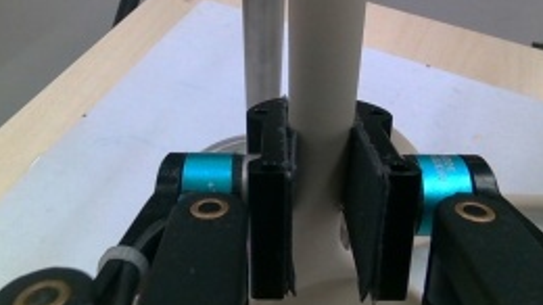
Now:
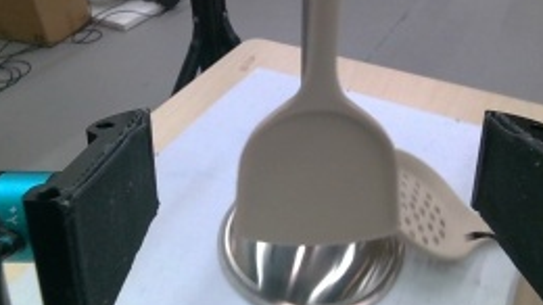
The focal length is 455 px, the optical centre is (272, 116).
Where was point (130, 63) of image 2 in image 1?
out of view
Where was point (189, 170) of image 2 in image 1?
[122, 134]
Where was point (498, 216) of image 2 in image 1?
on the gripper
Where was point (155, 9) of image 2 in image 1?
out of view
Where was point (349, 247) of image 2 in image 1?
hidden
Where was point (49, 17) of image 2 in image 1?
out of view
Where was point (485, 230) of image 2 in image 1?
hidden
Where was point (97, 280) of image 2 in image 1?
on the gripper
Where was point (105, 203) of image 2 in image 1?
on the gripper
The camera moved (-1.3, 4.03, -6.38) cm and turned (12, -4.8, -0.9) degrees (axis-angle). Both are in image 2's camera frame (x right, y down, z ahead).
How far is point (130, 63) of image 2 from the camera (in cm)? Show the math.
In image 1: out of view, so can't triangulate
Estimated depth: about 189.5 cm
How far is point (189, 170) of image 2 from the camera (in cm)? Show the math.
In image 1: (122, 134)
Lens distortion: small
Corrected for the turn = (122, 134) rotated by (-12, 4.8, 0.9) degrees = (159, 228)
Shift in y = 228 - 170 = 58 px
Pixels from centre = 228 - 116 = 112 px
Depth = (focal length * move down - pixels from centre * move ahead) / shift = (455 * 4.03 - 112 * (-6.38)) / 58 = (1833.65 - (-714.56)) / 58 = 2548.21 / 58 = 43.9 cm
